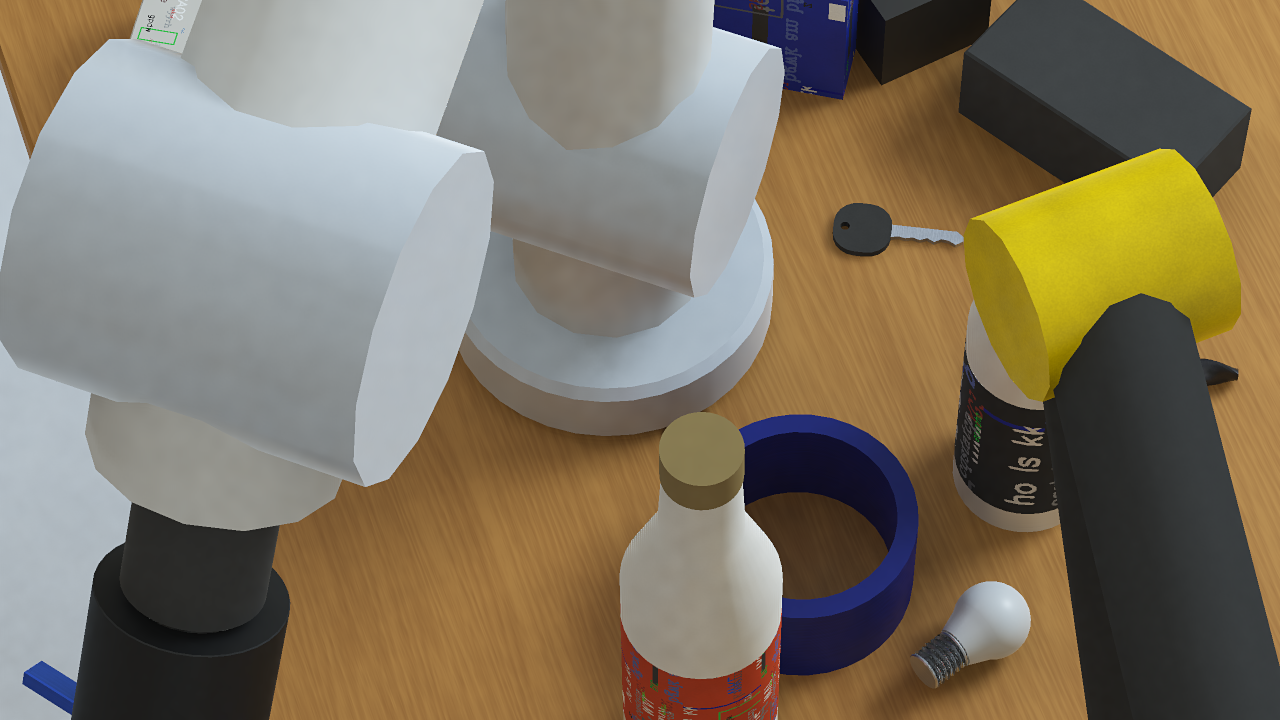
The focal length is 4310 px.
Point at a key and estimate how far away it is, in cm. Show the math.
Position in the image: (879, 231)
Opposite edges: (833, 230), (944, 230)
Apparent size = 944 - 833 = 111 px
True size ~ 4.7 cm
Distance from the camera = focal length * true size / apparent size = 4310 * 4.7 / 111 = 182.5 cm
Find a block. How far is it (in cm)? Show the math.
Position in the image: (1095, 95)
Opposite edges: (984, 33), (1221, 186)
Apparent size = sqrt((1221 - 984)**2 + (186 - 33)**2) = 282 px
True size ~ 12.0 cm
Distance from the camera = focal length * true size / apparent size = 4310 * 12.0 / 282 = 183.4 cm
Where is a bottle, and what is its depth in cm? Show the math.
Position in the image: (701, 588)
Opposite edges: (621, 566), (781, 566)
Apparent size = 781 - 621 = 160 px
True size ~ 5.8 cm
Distance from the camera = focal length * true size / apparent size = 4310 * 5.8 / 160 = 156.2 cm
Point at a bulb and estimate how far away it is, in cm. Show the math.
Position in the image: (975, 632)
Opposite edges: (910, 661), (1025, 603)
Apparent size = sqrt((1025 - 910)**2 + (661 - 603)**2) = 129 px
True size ~ 5.1 cm
Distance from the camera = focal length * true size / apparent size = 4310 * 5.1 / 129 = 170.4 cm
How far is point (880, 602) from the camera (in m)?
1.69
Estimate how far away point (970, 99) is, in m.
1.84
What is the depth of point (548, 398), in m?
1.75
